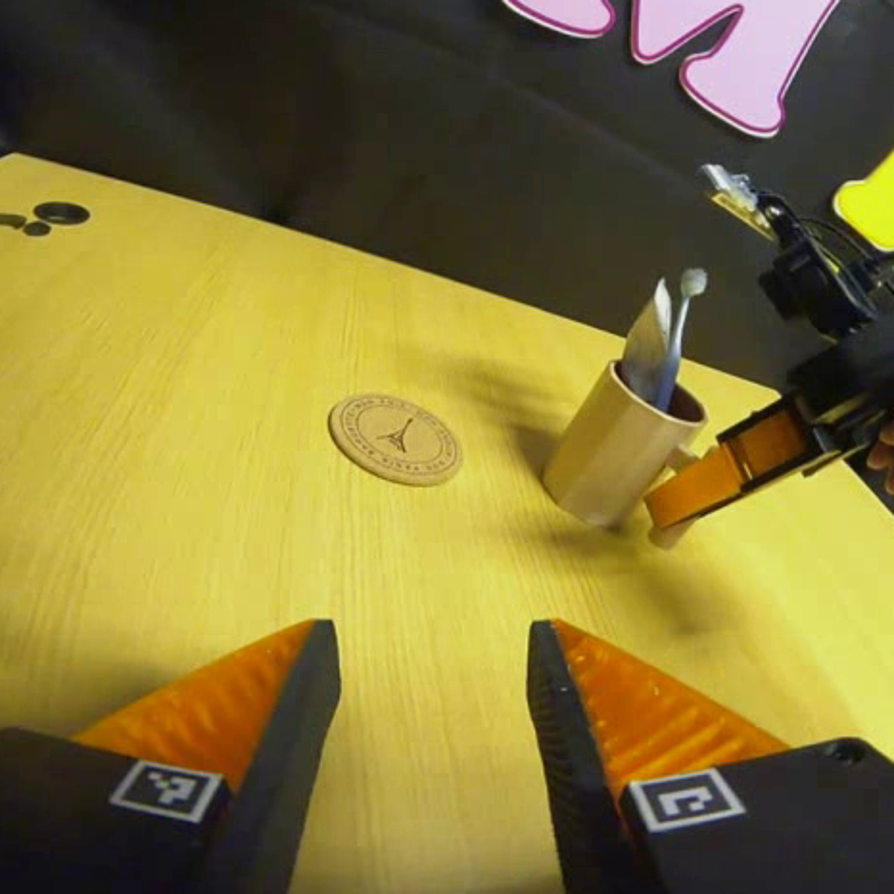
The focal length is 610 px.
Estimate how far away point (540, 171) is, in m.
0.613
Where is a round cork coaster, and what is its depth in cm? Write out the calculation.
Pixel: (394, 436)
Edge pixels: (330, 413), (458, 464)
Span in the image = √((458 - 330)² + (464 - 413)²) = 138 px
True span ≈ 9.1 cm
Distance from the camera = focal length · true span / span in the image = 610 · 9.1 / 138 = 40.2 cm
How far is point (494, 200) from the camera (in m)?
0.636
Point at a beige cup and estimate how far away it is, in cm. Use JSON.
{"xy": [624, 442], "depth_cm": 36.5}
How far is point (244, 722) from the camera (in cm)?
9.5
